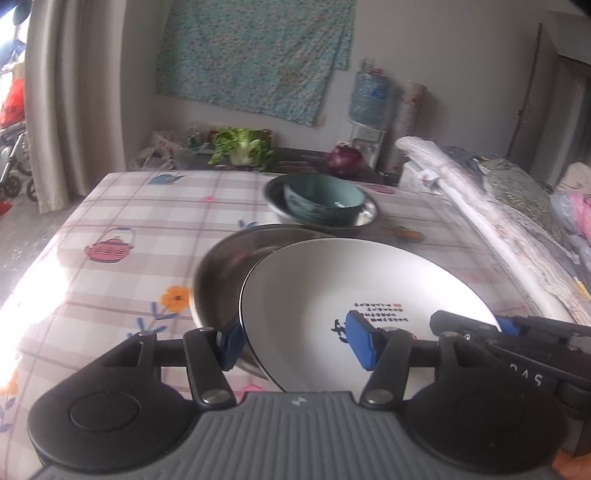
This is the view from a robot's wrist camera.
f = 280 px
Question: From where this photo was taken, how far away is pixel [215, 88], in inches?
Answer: The camera sees pixel [215, 88] at a depth of 66.1 in.

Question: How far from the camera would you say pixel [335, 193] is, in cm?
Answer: From the lens, pixel [335, 193] is about 42.2 cm away.

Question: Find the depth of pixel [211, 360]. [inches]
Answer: In camera coordinates, pixel [211, 360] has a depth of 3.0 in.

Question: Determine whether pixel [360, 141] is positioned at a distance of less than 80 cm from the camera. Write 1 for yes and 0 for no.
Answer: 0

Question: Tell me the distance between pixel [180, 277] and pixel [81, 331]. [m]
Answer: From pixel [180, 277] to pixel [81, 331] it is 0.129 m.

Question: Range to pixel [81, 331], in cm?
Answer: From the lens, pixel [81, 331] is about 20.2 cm away.

